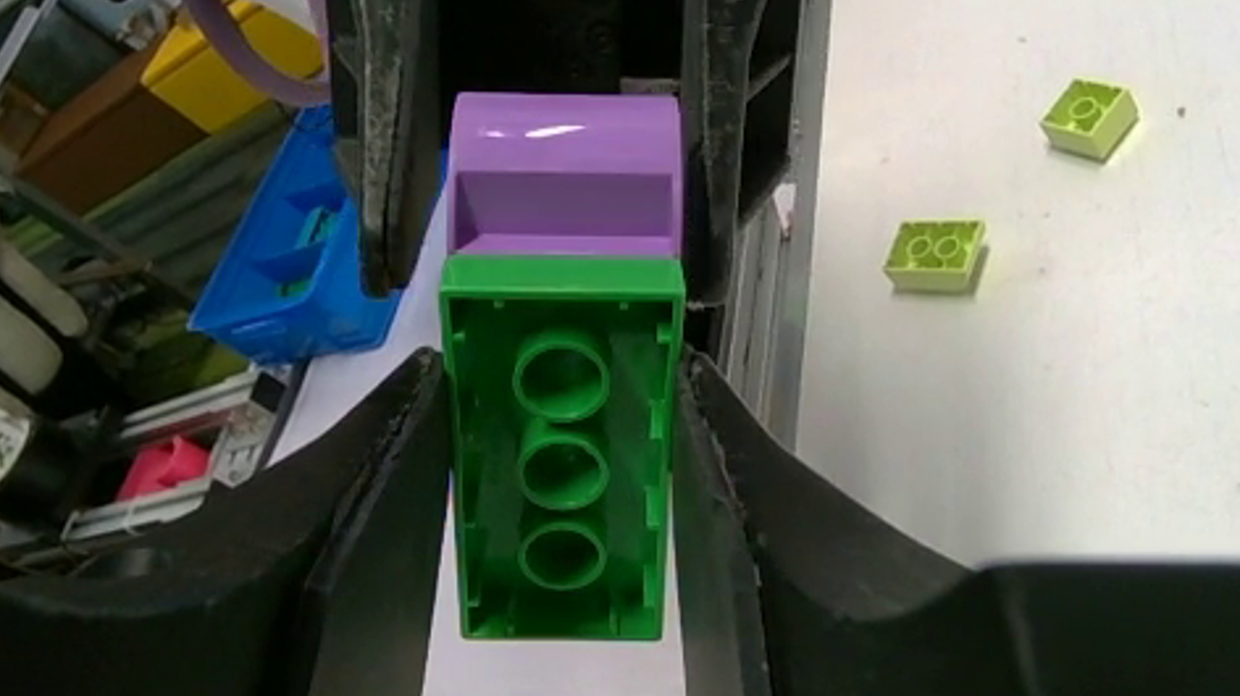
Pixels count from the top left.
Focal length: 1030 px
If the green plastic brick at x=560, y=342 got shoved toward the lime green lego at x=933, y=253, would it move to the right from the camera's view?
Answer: yes
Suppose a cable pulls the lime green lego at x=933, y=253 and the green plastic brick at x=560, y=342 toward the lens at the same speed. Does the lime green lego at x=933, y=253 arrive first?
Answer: no
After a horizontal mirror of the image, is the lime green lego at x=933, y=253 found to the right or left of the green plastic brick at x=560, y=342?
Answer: left
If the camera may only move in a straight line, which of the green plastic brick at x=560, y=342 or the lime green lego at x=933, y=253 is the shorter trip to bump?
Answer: the green plastic brick
